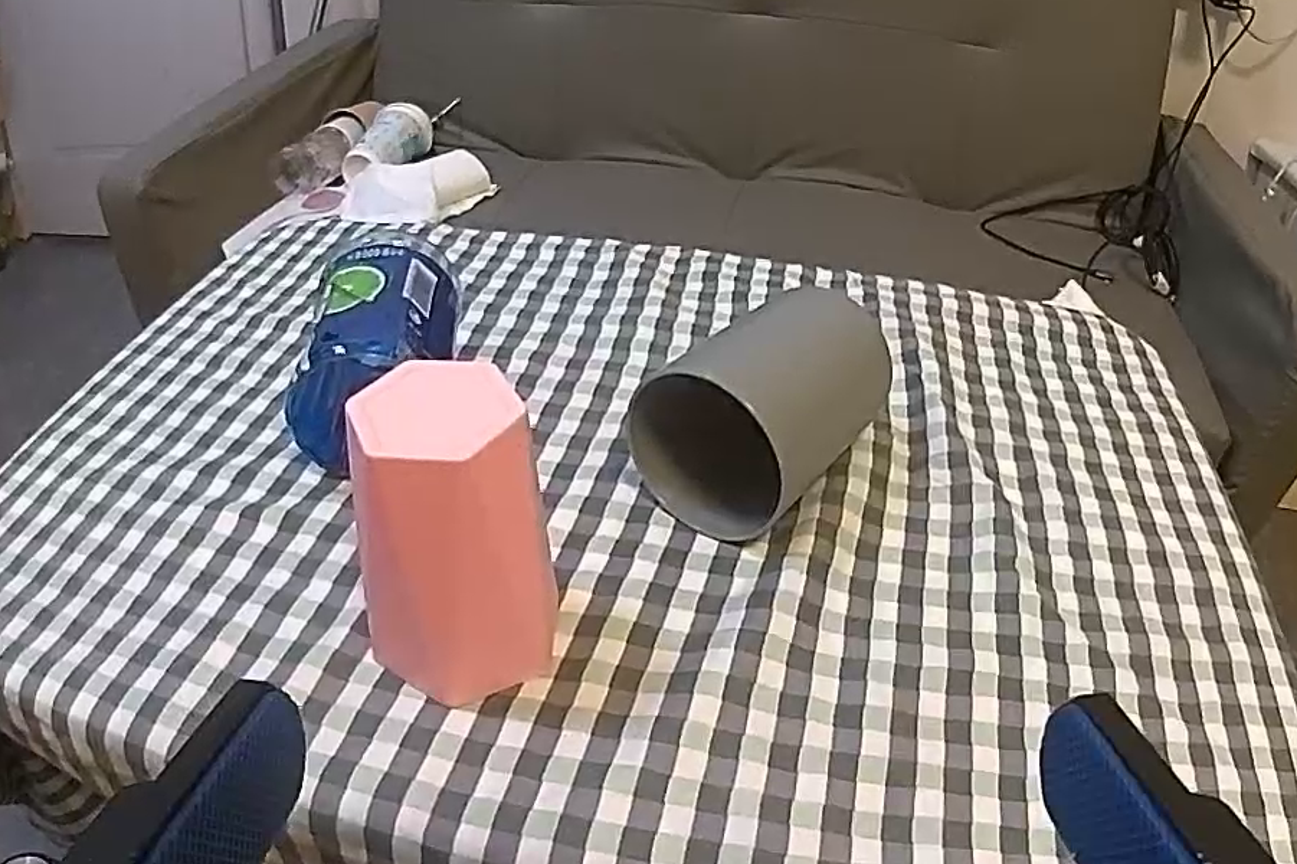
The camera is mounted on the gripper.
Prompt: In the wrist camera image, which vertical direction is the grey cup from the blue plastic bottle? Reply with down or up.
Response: down

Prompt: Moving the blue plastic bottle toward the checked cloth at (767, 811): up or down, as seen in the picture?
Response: down

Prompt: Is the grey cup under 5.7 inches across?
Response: Yep

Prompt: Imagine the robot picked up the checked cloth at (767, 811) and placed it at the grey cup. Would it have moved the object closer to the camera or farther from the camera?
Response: farther

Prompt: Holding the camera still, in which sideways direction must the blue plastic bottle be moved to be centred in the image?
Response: right

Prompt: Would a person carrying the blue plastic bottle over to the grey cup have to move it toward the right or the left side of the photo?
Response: right

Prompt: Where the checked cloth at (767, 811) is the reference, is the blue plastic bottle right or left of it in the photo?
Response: left

